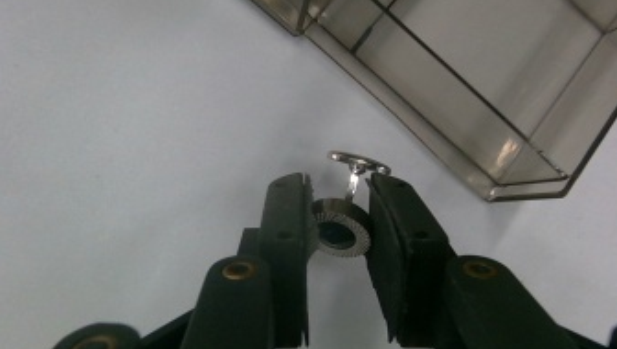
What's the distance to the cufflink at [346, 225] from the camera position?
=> Approx. 9.3 centimeters
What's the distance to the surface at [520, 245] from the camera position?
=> Approx. 13.0 centimeters
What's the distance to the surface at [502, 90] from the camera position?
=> Approx. 13.5 centimeters
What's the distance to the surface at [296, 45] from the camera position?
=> Approx. 12.5 centimeters
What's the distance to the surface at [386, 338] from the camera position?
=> Approx. 11.8 centimeters
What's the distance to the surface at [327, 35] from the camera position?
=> Approx. 12.4 centimeters
